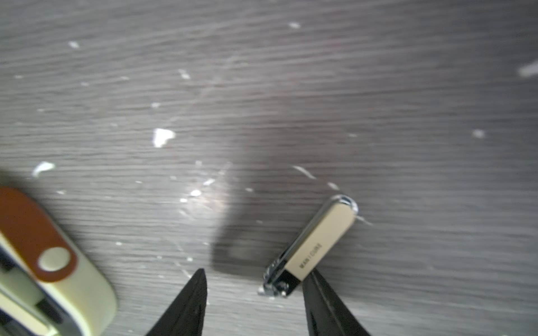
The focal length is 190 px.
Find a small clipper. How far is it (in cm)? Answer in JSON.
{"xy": [333, 219], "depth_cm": 8.1}
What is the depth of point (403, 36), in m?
0.062
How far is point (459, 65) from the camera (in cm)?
6.2
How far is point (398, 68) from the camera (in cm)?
6.5
